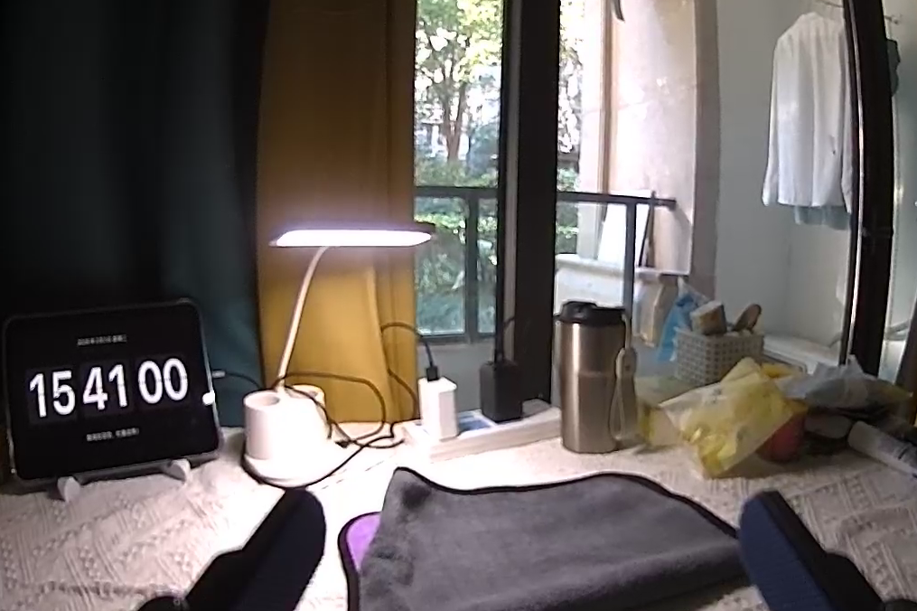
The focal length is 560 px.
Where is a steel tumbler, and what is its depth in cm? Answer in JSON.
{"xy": [593, 378], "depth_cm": 59.6}
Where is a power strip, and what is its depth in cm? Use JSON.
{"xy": [478, 423], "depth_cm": 64.2}
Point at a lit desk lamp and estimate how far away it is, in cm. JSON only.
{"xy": [288, 423], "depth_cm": 53.8}
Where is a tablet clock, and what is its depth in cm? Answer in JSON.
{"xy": [107, 387], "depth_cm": 46.3}
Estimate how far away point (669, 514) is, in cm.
44.7
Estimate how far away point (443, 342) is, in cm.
242.6
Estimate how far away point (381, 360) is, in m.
0.617
